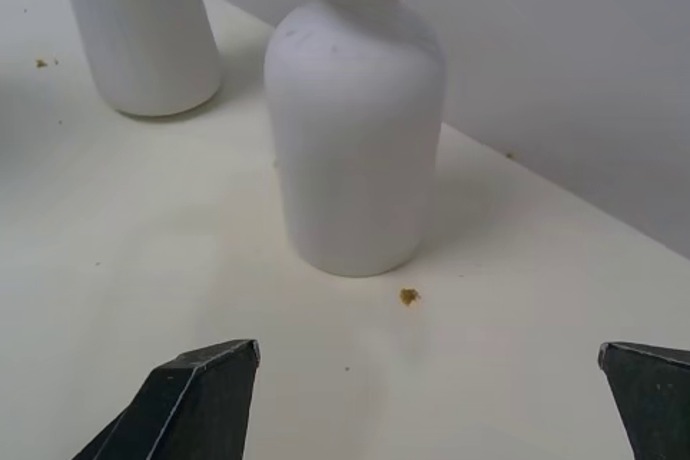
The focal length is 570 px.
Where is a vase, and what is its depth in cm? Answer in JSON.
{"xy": [354, 68], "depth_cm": 21.6}
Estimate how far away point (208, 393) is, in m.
0.078
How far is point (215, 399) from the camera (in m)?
0.080
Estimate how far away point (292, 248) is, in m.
0.313
